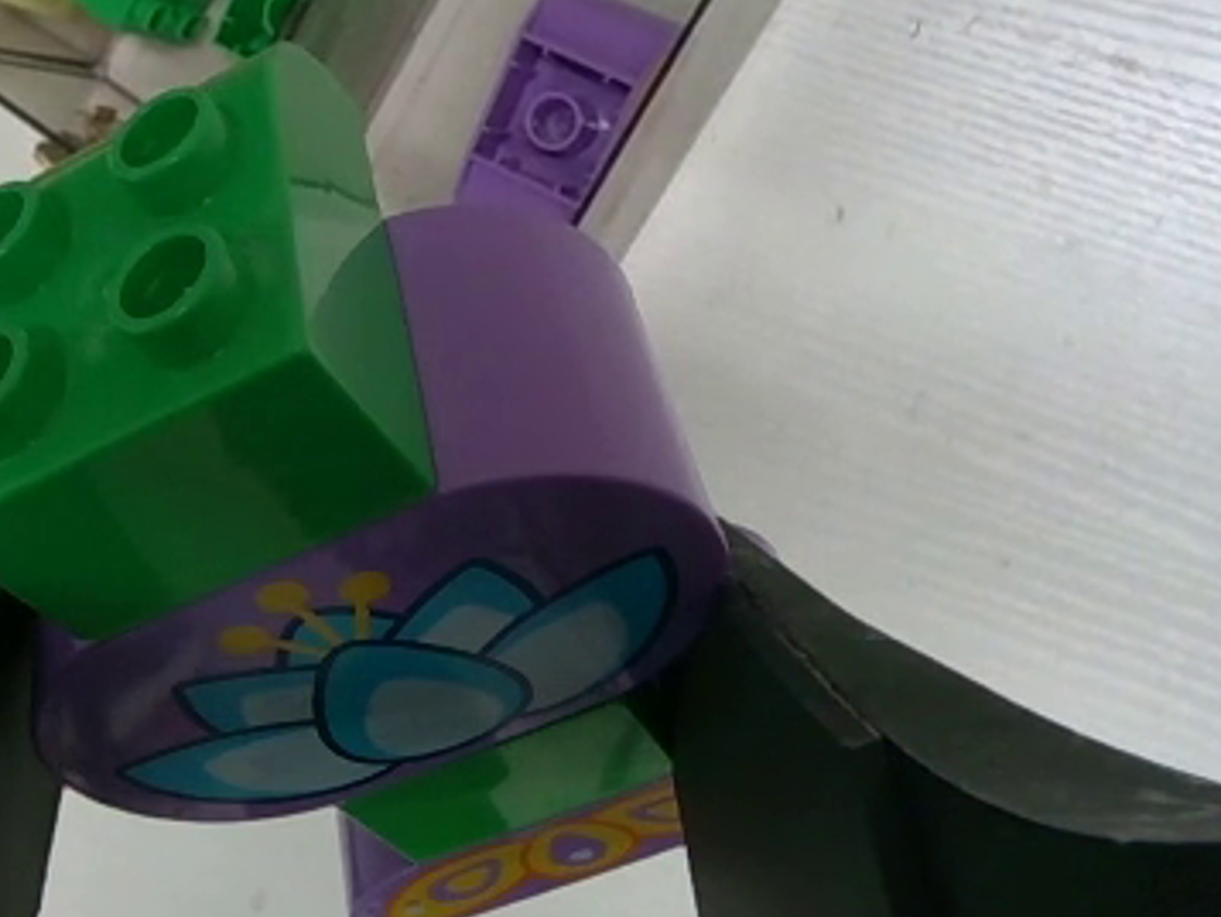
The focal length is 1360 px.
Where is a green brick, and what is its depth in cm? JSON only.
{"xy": [176, 395], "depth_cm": 9.2}
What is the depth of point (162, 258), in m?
0.097
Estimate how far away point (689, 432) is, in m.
0.328
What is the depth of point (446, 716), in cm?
12.8
